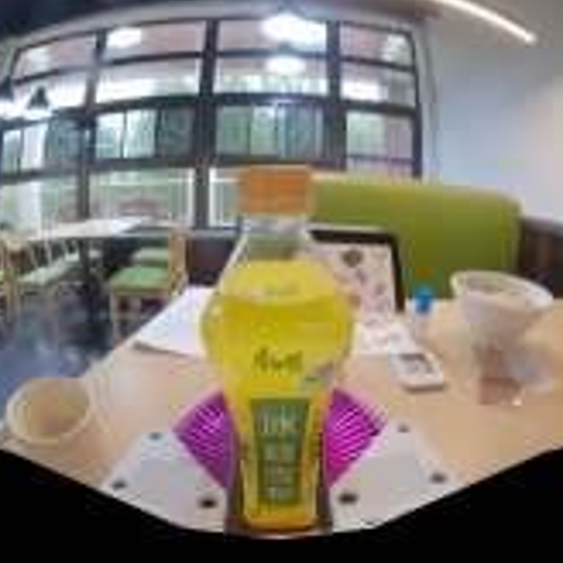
In camera coordinates, the orange cap @ (276, 193) has a depth of 0.3 ft.
Taking depth into account, the white bowl @ (502, 307) and the green bench @ (444, 221) are 2.9 ft apart.
The pale cup @ (49, 410) lies at roughly 0.6 ft from the camera.
The z-distance from the camera to the white bowl @ (502, 307) is 1.1 ft.
The estimated depth of the surface at (152, 214) from the camera is 9.3 ft.
